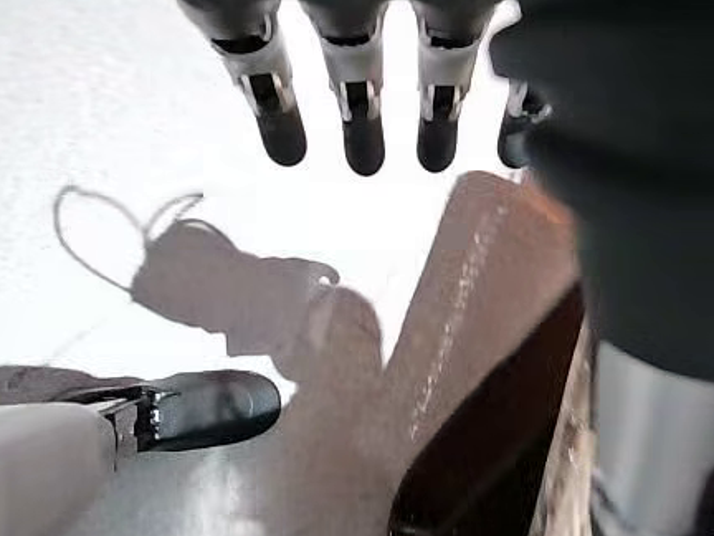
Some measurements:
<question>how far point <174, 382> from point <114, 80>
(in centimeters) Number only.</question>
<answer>30.8</answer>
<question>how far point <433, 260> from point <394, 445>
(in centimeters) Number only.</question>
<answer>20.7</answer>
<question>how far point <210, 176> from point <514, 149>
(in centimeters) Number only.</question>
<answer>45.1</answer>
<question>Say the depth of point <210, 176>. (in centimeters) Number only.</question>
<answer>54.8</answer>
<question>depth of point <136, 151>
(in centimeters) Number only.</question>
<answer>53.6</answer>
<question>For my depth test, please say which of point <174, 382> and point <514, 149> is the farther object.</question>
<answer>point <174, 382></answer>
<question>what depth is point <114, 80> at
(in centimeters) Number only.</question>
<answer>54.3</answer>
